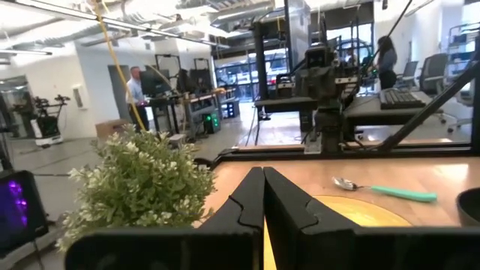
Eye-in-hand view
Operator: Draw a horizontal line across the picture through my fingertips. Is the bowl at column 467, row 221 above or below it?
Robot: below
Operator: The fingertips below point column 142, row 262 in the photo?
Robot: no
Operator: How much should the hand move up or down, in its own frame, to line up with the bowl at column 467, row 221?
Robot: down 5.3 in
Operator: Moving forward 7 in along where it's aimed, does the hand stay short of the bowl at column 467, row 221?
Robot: no
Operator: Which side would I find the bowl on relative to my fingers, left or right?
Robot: right
